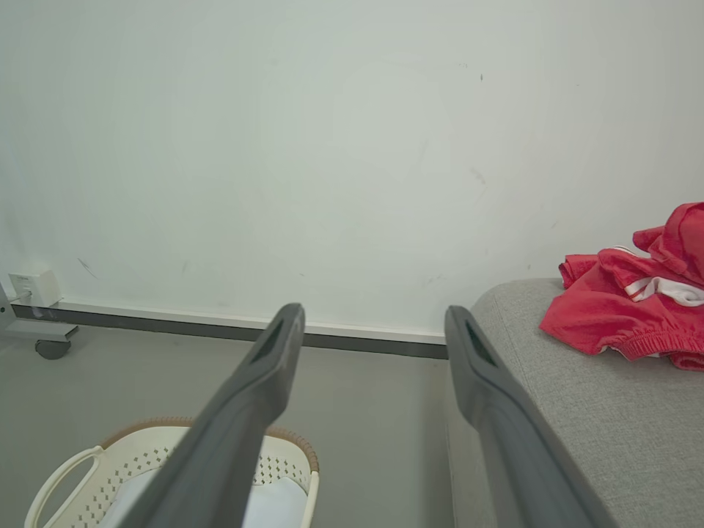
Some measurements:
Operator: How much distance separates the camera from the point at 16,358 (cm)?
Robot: Roughly 85 cm.
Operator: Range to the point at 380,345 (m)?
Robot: Roughly 0.85 m.
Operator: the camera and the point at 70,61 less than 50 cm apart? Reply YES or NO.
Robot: NO.
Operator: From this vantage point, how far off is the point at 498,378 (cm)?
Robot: Roughly 8 cm.
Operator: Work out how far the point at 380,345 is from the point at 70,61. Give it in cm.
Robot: Roughly 84 cm.
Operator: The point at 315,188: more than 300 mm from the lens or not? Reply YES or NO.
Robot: YES.
